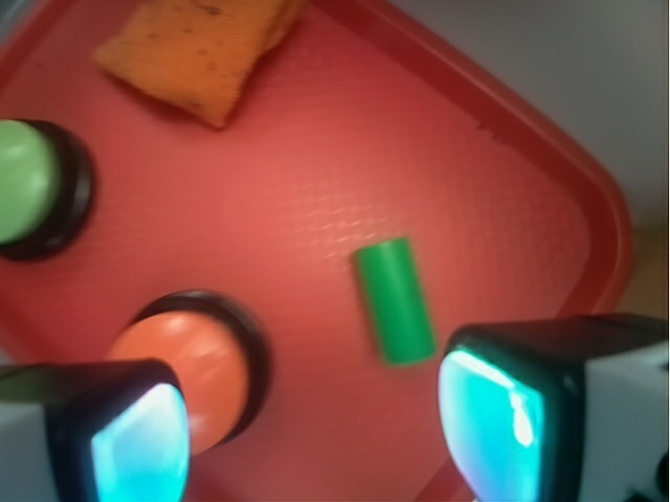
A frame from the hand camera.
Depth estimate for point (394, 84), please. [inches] Roughly 8.2 inches from the viewpoint.
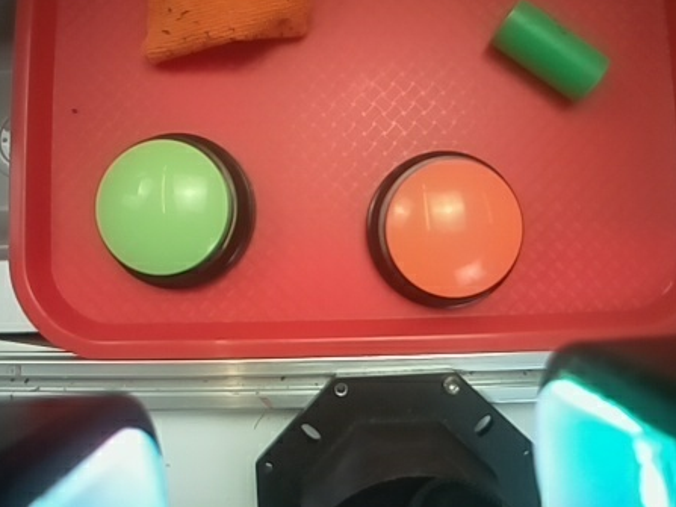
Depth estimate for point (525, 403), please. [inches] Roughly 11.1 inches from the viewpoint.
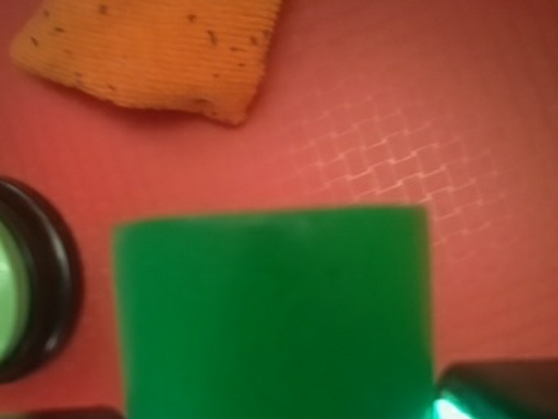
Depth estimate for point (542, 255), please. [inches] Roughly 7.0 inches from the viewpoint.
